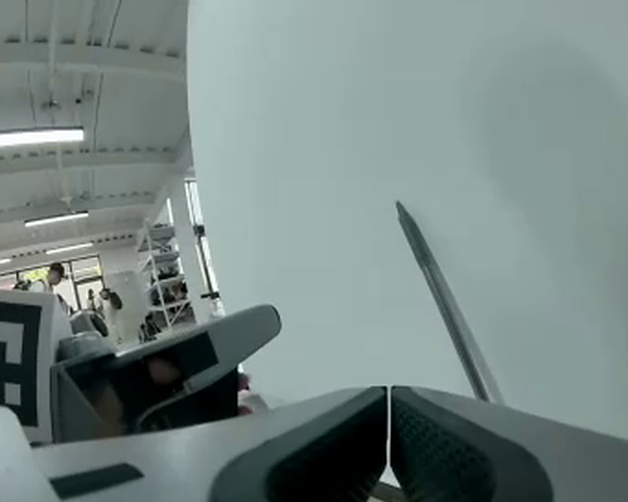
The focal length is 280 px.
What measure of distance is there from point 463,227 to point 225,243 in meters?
0.815

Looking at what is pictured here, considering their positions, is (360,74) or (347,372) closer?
(360,74)

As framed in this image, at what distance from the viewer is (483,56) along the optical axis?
0.294 m

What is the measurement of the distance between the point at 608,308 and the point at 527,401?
0.202 meters

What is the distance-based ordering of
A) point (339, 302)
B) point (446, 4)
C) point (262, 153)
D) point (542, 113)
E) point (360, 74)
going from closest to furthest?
point (542, 113) → point (446, 4) → point (360, 74) → point (339, 302) → point (262, 153)

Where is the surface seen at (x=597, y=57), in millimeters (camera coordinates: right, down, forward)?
(331, -248, 181)

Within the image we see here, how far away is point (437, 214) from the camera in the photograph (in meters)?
0.396

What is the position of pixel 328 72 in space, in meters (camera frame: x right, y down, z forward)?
(0.014, -0.365, 0.516)

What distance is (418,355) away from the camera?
0.468m

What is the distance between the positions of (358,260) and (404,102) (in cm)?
30.2

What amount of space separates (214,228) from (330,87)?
2.316ft

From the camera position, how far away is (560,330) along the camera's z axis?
0.278 m

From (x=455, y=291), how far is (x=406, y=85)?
350 millimetres

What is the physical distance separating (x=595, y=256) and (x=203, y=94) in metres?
1.252

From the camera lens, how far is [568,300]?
0.267 m

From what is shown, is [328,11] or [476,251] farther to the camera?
[328,11]

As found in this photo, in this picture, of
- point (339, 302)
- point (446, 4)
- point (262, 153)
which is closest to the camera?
point (446, 4)

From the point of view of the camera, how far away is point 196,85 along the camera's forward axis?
41.44 inches

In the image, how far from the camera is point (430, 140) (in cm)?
38.3

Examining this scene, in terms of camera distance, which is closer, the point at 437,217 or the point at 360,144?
the point at 437,217

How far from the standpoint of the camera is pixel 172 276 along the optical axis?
563.0 cm

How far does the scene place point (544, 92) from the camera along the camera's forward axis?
24.5 cm

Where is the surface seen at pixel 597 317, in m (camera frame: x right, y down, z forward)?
(0.361, 0.095, 0.238)
